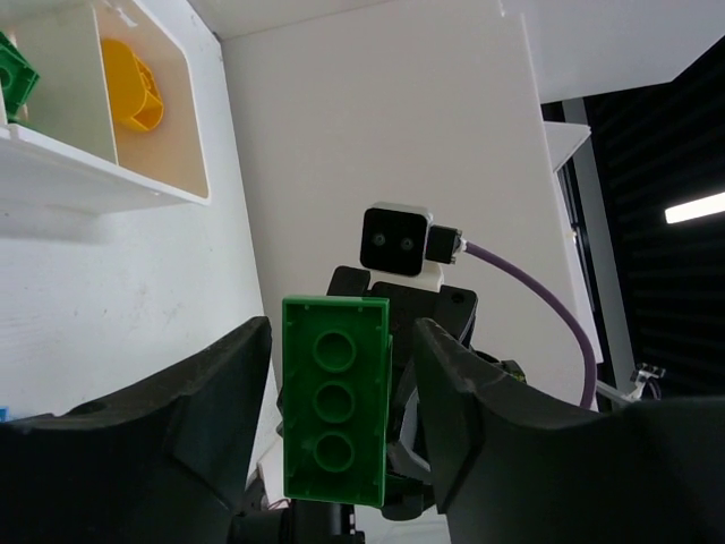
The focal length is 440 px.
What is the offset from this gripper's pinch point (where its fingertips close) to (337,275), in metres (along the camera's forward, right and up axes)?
(0.111, -0.010, 0.018)

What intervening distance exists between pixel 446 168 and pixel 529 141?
0.150 metres

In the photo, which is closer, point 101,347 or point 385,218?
point 385,218

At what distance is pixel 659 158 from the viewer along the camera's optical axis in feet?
9.940

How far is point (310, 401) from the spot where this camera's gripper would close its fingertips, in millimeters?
27

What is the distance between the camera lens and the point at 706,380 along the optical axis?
9.925 feet

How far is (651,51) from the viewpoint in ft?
3.380

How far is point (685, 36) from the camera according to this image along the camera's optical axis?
97.9 cm

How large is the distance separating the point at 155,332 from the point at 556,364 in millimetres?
634

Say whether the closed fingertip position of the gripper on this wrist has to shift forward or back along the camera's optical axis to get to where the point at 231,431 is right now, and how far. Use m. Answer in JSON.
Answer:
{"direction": "back", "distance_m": 0.043}

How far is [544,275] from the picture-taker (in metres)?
0.768

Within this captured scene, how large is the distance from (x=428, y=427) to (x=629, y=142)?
389.5cm

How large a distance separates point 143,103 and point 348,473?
12.93 inches

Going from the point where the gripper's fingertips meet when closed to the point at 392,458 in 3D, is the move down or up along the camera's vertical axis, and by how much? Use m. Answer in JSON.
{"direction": "down", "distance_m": 0.061}

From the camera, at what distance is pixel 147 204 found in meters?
0.353

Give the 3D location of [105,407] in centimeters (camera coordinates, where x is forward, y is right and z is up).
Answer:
(7.5, -4.4, -2.2)

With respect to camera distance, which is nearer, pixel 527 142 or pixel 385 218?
pixel 385 218

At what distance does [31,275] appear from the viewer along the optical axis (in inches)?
11.62

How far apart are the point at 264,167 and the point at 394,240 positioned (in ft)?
1.957

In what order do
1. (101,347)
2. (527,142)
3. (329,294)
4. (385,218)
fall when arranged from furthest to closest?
1. (527,142)
2. (101,347)
3. (385,218)
4. (329,294)

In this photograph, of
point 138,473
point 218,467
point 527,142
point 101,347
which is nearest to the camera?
point 138,473

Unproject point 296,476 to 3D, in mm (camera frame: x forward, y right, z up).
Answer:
(139, -22, -63)

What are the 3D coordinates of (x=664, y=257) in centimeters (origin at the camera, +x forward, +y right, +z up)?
(320.1, 218.6, 15.0)

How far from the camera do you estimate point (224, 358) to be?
103 millimetres

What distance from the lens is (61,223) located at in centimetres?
33.1

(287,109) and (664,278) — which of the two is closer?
(287,109)

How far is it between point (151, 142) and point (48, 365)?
0.198 meters
